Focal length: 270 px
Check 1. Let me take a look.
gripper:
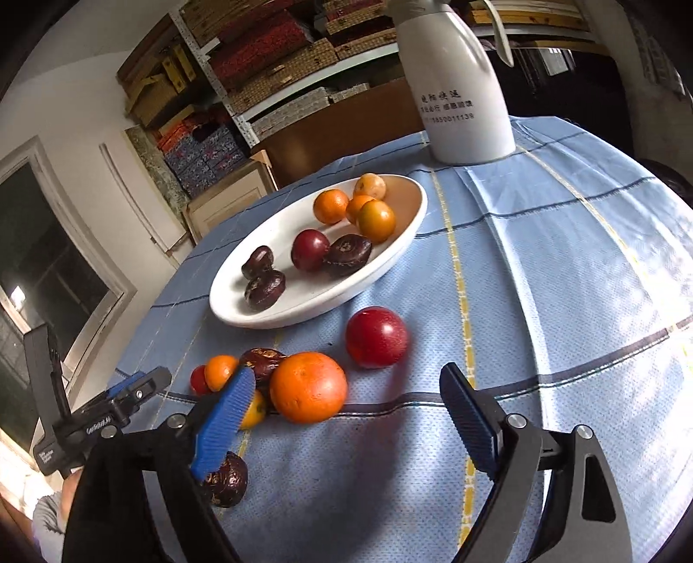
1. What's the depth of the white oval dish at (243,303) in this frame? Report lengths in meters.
approx. 0.270 m
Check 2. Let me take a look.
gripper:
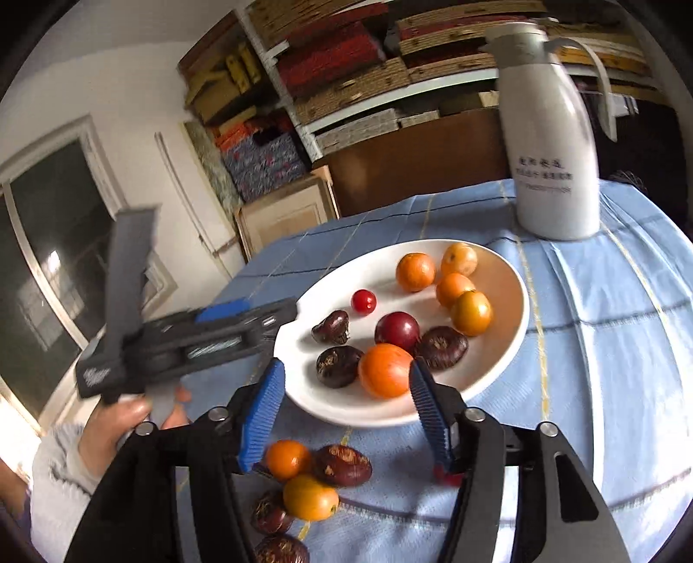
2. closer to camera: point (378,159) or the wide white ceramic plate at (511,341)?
the wide white ceramic plate at (511,341)
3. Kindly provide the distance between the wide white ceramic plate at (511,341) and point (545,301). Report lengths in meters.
approx. 0.100 m
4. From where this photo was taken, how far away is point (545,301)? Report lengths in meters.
approx. 0.214 m
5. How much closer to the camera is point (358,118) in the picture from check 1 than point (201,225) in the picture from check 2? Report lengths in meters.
0.337 m
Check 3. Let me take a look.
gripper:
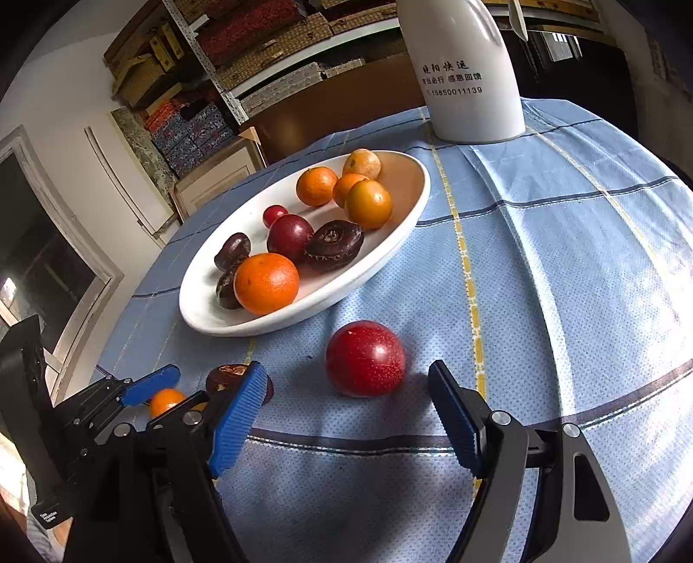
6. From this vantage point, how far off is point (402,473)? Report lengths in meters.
approx. 0.096 m
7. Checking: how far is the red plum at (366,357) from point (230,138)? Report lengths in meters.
approx. 1.420 m
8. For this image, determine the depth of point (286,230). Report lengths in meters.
approx. 0.195 m
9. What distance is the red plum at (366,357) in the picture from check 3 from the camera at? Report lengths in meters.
approx. 0.112 m
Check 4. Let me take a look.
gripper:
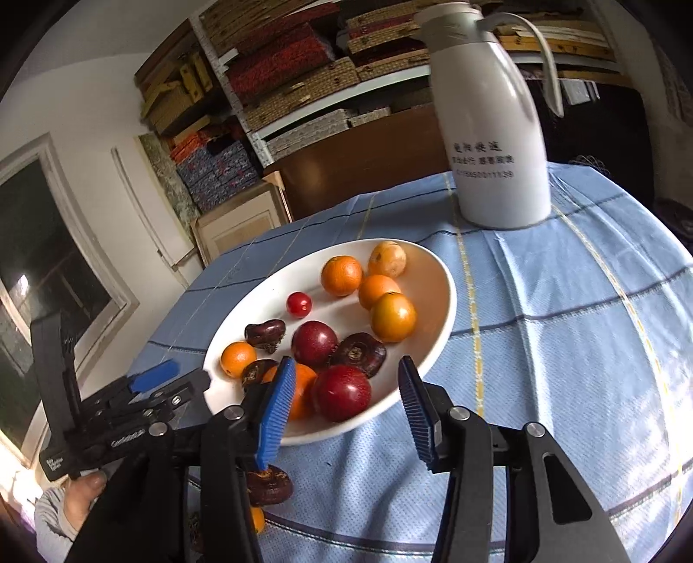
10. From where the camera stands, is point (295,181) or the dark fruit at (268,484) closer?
the dark fruit at (268,484)
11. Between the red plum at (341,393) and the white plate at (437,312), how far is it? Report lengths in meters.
approx. 0.100 m
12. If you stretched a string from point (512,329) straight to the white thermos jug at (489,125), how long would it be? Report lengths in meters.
approx. 0.215 m
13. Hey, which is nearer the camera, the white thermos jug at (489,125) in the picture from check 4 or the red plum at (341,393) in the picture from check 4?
the red plum
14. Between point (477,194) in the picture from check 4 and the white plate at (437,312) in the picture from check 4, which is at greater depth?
point (477,194) in the picture from check 4
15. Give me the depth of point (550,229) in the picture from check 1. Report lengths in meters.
approx. 0.174 m
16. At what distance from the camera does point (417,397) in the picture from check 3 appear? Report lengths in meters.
approx. 0.118 m
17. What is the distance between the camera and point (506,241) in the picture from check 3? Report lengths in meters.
approx. 0.156 m
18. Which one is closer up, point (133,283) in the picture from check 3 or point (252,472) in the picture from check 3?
point (252,472) in the picture from check 3
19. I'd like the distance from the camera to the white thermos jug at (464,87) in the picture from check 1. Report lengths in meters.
approx. 0.240 m
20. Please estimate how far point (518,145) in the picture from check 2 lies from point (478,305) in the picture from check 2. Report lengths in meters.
approx. 0.231 m
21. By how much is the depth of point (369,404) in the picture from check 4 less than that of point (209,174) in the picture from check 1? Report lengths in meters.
1.118 m
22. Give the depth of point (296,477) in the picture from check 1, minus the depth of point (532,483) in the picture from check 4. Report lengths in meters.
0.084 m
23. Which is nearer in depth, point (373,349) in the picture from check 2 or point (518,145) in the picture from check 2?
point (373,349) in the picture from check 2
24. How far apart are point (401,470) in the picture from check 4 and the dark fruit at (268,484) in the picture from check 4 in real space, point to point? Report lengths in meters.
approx. 0.084 m
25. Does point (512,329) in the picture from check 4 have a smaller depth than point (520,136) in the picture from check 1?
yep
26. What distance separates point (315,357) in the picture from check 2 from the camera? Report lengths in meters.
approx. 0.276 m
